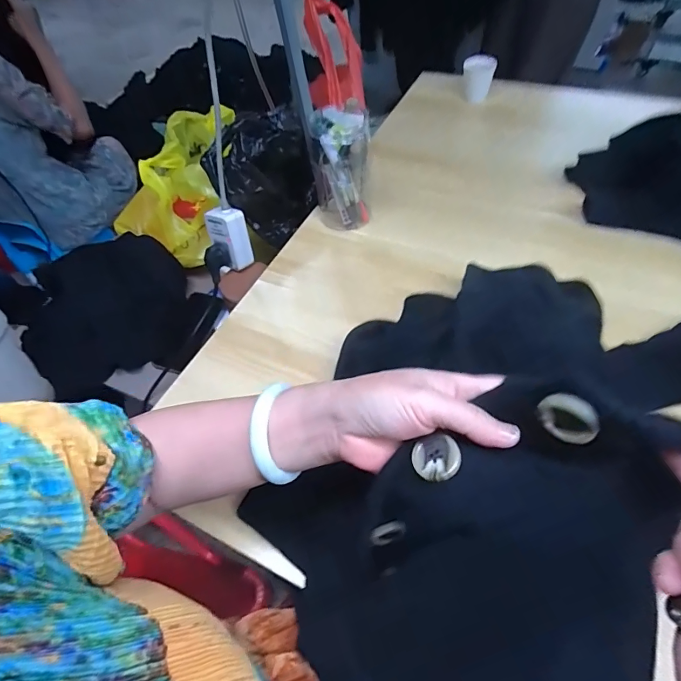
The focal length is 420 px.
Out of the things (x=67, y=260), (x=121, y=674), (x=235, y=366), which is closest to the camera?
(x=121, y=674)

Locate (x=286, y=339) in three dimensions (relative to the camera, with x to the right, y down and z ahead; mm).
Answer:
(-72, -2, 548)

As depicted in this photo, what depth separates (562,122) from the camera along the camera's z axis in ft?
2.26

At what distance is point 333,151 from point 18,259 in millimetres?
1409

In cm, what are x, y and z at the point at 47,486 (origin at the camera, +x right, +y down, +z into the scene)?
(-13.0, 6.5, 18.5)

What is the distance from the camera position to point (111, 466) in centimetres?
23.2

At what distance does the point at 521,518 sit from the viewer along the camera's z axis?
8.49 inches

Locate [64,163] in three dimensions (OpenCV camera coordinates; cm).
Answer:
(-91.3, -58.5, 137.4)

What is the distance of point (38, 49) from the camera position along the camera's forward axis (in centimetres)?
109.5

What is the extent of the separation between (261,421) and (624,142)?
0.68m

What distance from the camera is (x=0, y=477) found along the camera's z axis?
0.556 ft

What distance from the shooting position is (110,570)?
0.22m

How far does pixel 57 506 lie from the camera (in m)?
0.19

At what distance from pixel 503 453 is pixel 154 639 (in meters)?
0.20

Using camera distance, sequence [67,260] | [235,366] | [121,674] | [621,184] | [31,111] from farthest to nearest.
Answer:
[31,111] > [67,260] > [621,184] > [235,366] > [121,674]

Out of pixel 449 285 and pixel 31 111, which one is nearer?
pixel 449 285

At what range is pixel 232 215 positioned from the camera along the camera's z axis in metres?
0.62

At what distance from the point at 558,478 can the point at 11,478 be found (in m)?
0.26

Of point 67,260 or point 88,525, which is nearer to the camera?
point 88,525

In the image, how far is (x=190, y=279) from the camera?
0.87m

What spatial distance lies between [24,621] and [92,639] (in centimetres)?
3.0

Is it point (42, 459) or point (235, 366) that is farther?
point (235, 366)

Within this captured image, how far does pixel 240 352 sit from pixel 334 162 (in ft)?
0.95
